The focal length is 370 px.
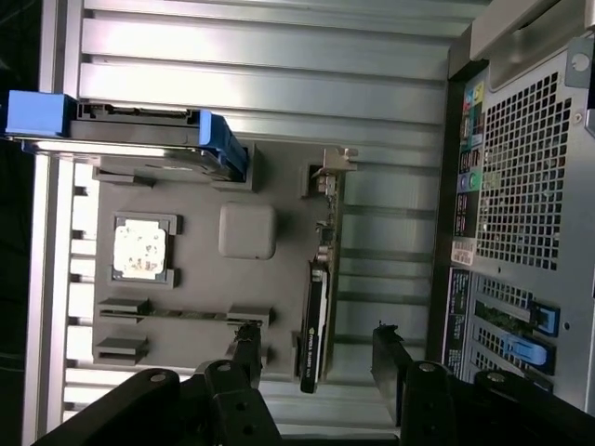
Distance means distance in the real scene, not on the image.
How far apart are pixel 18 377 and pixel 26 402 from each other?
117.0 centimetres

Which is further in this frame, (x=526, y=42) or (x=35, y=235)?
(x=35, y=235)

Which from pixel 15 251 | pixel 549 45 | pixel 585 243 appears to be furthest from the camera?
pixel 15 251

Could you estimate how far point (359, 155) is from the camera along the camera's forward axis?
333 mm

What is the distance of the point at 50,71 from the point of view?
33.0 cm

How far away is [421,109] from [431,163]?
0.166 ft

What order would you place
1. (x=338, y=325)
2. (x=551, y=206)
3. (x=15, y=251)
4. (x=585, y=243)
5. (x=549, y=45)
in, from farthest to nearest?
(x=15, y=251) > (x=338, y=325) > (x=549, y=45) > (x=551, y=206) > (x=585, y=243)

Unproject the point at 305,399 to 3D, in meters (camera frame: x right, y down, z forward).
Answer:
(0.008, 0.160, 0.340)

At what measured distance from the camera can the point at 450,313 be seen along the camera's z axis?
0.320 meters

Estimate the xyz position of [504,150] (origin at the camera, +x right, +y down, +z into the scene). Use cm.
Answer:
(14.3, -5.3, 24.9)

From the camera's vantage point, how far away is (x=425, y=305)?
1.103ft

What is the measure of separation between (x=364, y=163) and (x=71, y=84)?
0.277m

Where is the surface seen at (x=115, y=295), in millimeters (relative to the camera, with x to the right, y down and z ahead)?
(-162, 60, 325)

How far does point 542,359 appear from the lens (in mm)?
195

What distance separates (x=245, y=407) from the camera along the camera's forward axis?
0.083m

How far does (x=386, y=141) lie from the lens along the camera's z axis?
0.332 m

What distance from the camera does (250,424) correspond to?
2.99 inches

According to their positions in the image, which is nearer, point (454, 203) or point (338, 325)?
point (454, 203)

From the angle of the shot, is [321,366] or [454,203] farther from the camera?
[454,203]

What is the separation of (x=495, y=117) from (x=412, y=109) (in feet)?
0.273

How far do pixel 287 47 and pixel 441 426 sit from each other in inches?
12.90

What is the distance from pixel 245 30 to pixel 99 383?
35.3 cm

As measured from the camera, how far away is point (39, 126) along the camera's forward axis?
17.1cm
